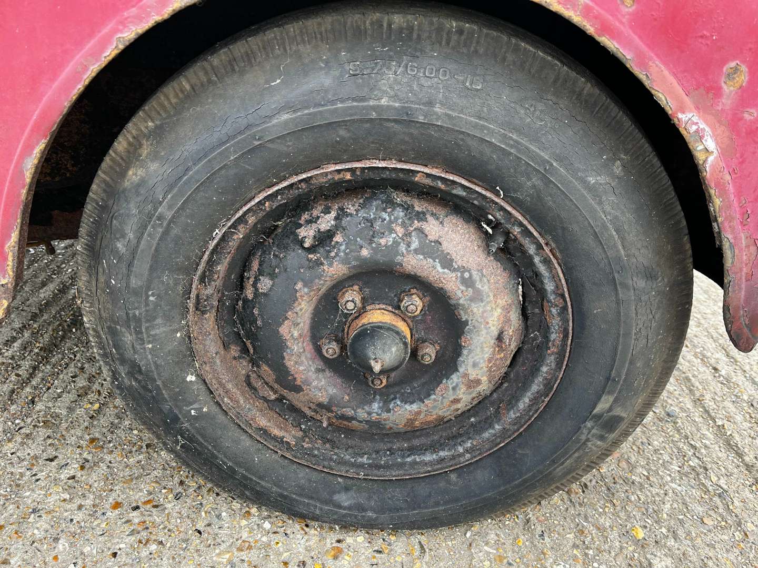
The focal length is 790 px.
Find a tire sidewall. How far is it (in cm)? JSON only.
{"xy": [422, 129], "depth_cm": 86.2}
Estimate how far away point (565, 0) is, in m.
0.76
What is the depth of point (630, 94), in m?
1.01
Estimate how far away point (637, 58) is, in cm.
78.0
